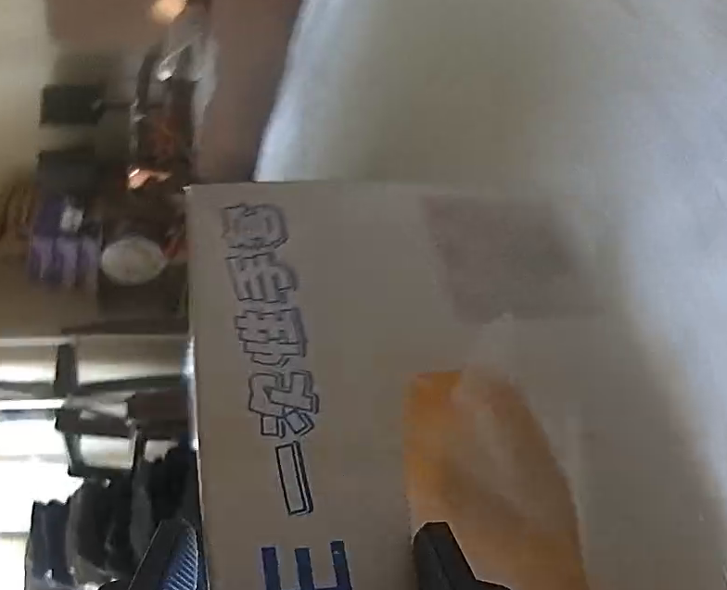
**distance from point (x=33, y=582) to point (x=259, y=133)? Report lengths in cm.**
124.6 centimeters

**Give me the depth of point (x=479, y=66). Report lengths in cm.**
31.8 centimeters

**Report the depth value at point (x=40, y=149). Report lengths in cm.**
180.6 centimeters

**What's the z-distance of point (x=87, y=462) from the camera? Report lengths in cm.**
158.1 centimeters

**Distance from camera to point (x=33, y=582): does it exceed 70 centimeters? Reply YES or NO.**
YES

